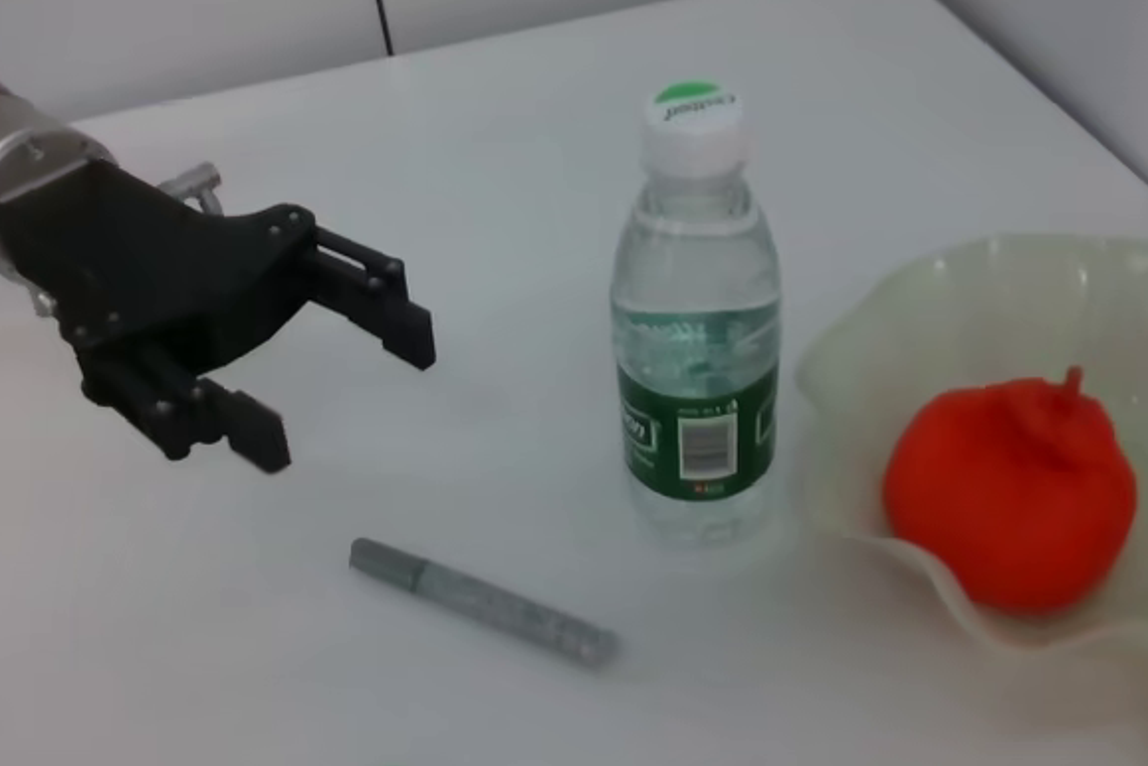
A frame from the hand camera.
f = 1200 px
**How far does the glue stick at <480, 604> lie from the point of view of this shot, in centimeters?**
45.1 cm.

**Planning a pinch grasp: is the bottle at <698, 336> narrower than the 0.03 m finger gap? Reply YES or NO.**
NO.

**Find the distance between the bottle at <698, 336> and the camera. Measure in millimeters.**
406 mm.

